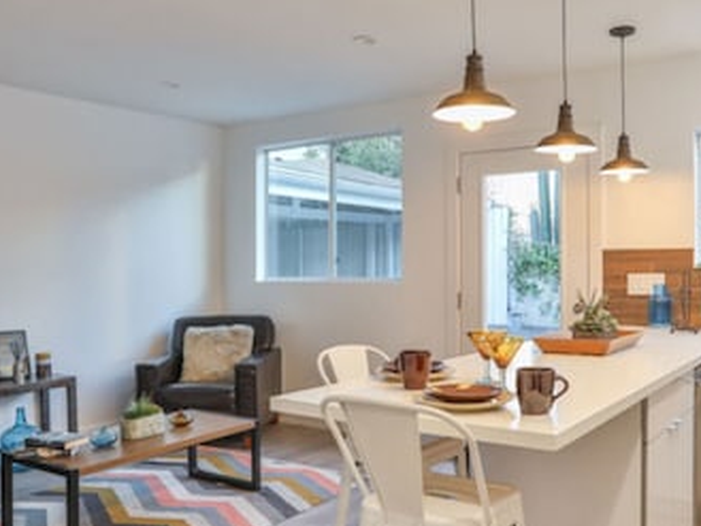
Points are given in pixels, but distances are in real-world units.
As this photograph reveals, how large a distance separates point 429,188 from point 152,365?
234cm

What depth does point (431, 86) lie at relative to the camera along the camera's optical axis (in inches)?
193

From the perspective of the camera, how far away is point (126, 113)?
18.9 ft

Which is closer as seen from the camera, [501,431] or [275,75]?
[501,431]

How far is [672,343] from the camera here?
3.25m

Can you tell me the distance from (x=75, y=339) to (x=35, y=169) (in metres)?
1.22

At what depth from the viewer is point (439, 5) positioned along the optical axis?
3387 mm

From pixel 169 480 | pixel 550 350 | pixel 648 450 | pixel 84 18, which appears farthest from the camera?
pixel 169 480

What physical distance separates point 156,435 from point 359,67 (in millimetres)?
2411

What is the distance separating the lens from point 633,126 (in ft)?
14.0

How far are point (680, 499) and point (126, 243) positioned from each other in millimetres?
4440

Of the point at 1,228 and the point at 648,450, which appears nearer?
the point at 648,450

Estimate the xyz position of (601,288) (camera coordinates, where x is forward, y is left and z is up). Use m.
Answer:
(4.37, -1.56, -0.16)

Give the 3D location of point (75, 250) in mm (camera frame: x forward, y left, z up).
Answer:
(5427, 1945, 88)

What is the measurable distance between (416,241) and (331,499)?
2000 millimetres

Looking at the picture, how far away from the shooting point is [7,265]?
5059 millimetres

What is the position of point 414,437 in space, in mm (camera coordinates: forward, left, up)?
(1635, -148, -396)

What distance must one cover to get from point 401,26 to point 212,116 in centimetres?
269

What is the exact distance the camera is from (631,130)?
14.0 ft

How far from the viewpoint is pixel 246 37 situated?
394 cm

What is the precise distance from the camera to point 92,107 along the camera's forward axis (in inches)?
218

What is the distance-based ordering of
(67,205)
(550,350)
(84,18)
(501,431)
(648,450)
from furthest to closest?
(67,205) → (84,18) → (550,350) → (648,450) → (501,431)

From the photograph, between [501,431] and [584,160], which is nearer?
[501,431]
